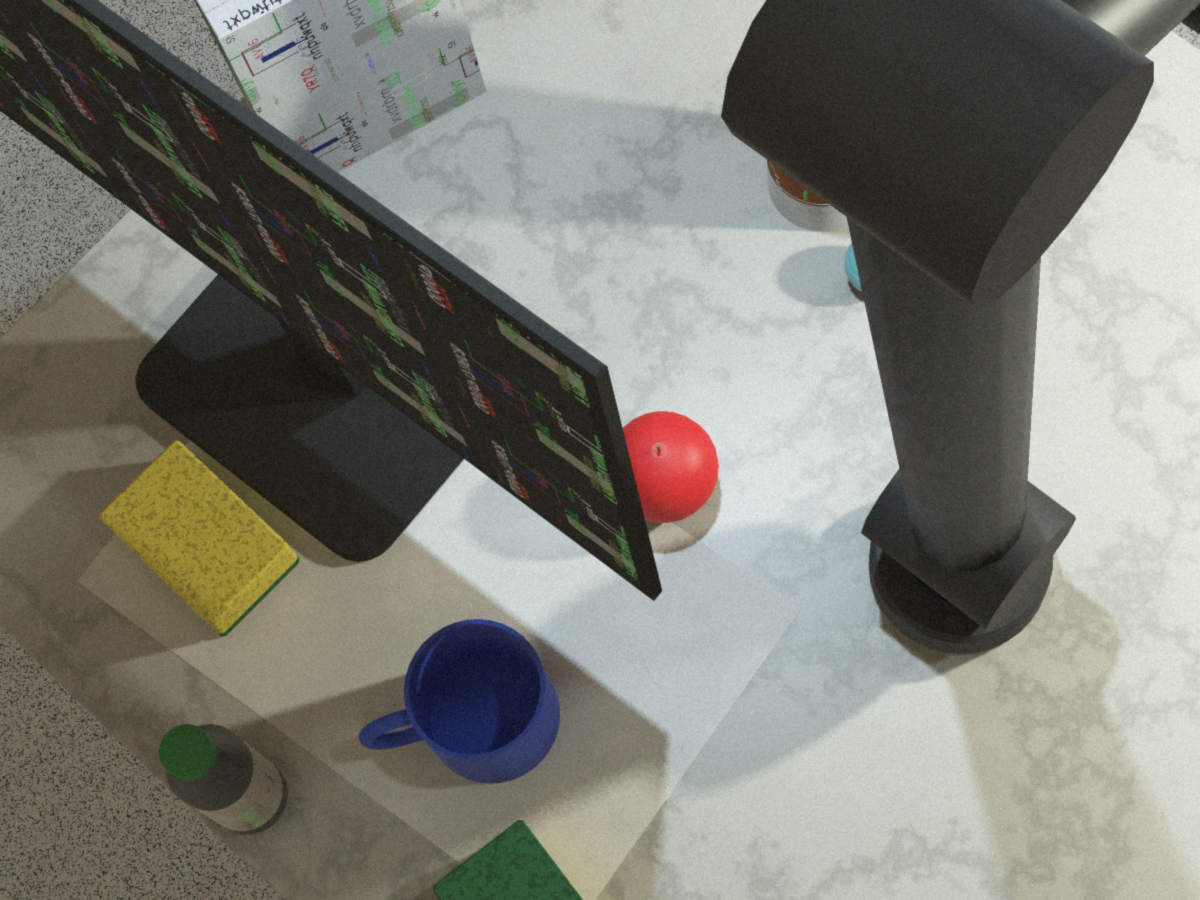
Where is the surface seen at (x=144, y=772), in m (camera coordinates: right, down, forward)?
(-0.434, 0.307, 2.069)

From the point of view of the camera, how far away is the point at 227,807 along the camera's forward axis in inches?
50.56

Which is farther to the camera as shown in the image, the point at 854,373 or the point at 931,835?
the point at 854,373

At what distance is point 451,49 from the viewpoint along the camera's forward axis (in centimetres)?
145.3

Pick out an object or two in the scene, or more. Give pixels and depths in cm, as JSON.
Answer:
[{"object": "monitor", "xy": [329, 297], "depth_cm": 116.7}, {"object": "sponge", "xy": [200, 538], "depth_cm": 139.8}]

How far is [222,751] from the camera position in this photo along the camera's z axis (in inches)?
49.44

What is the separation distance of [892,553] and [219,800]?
422 mm

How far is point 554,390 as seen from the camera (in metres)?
0.985

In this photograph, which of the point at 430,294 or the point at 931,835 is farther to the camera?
the point at 931,835

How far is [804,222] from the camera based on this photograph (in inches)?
57.43

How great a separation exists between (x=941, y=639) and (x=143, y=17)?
4.441 feet

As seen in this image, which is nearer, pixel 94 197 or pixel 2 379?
pixel 2 379

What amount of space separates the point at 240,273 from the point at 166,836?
90.7 centimetres

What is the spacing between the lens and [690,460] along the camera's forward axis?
1357 mm

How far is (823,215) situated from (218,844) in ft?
3.097

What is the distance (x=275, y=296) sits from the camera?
127.9 centimetres

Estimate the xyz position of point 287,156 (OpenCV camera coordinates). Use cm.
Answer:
(-13.9, -13.1, 96.6)

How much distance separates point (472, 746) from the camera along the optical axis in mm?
1370
